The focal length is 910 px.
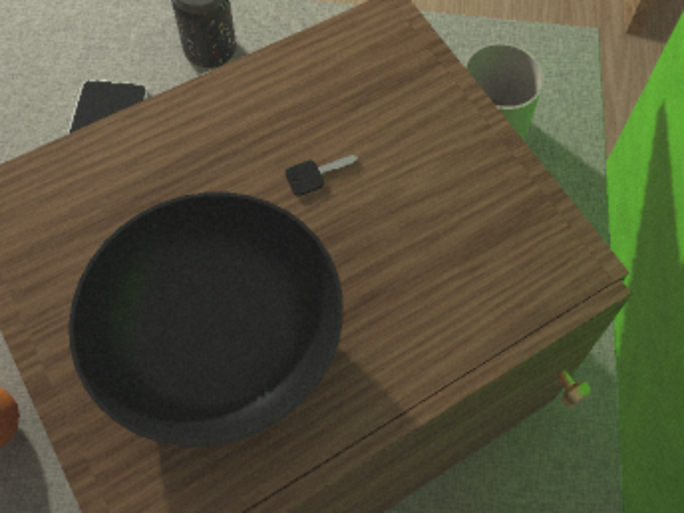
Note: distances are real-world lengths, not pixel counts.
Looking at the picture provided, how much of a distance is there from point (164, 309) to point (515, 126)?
48.4 cm

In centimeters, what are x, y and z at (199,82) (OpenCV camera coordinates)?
(-11.5, -14.2, 73.5)

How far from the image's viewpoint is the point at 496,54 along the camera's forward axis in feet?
3.24

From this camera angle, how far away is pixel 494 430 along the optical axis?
0.84 meters

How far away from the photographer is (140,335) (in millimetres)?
637

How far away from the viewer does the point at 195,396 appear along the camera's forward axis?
622mm

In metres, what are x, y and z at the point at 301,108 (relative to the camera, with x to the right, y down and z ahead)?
(-0.033, -0.120, 0.725)

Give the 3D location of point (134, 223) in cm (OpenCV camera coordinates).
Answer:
(-14.0, -2.3, 62.4)

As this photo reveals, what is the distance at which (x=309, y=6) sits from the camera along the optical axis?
1.13m

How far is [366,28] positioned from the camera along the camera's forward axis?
760 mm

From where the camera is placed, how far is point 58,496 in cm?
88.1

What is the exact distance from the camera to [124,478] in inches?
23.84

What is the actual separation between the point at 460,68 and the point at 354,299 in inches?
8.84

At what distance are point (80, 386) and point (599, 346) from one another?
542 mm

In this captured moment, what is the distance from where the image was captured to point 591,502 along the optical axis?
87.7 cm
